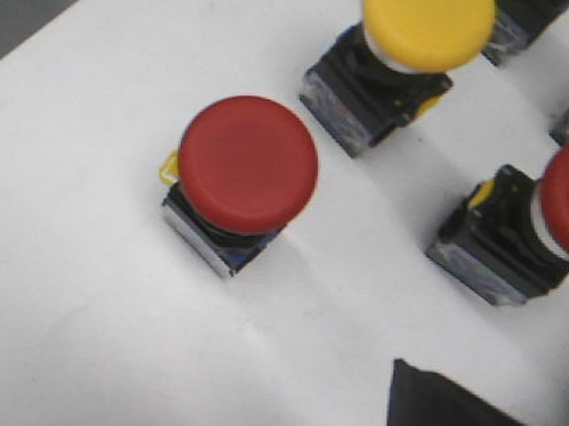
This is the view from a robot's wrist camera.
Q1. Is the red button seen at (246, 159) narrower than a width of 0.048 m? (Y/N)
A1. Y

Q2. Which way does the yellow button seen at (430, 24) need to move, left or right, to be horizontally centred in the photo?
A2. left

Q3. Given the location of the red button seen at (246, 159), what camera-frame translation (left/right, up/down, forward/back) would bring the yellow button seen at (430, 24) to it? In metres, please.
A3. left 0.052 / down 0.039 / back 0.009

